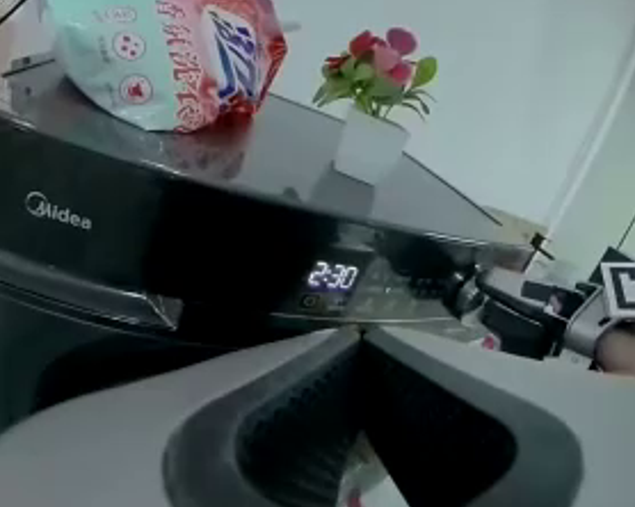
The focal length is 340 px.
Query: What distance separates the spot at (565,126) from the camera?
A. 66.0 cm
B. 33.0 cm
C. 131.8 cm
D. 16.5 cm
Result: C
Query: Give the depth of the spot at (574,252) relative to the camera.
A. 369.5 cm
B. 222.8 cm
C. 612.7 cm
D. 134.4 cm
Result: B
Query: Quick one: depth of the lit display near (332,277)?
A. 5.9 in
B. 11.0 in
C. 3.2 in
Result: B
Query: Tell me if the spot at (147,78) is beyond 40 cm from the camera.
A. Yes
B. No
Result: B
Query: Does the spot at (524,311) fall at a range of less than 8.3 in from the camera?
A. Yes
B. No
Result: B
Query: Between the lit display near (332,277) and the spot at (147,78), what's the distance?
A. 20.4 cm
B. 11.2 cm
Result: A
